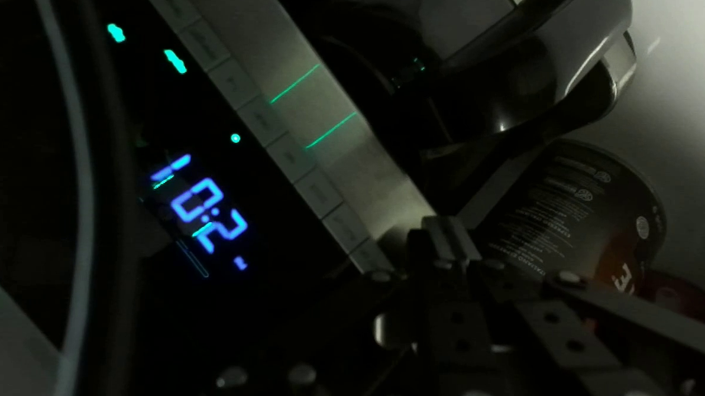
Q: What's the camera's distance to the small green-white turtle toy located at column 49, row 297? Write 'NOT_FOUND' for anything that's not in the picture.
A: NOT_FOUND
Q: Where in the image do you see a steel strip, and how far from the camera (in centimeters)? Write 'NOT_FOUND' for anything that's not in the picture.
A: column 337, row 141, 17.1 cm
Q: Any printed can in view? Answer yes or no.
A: yes
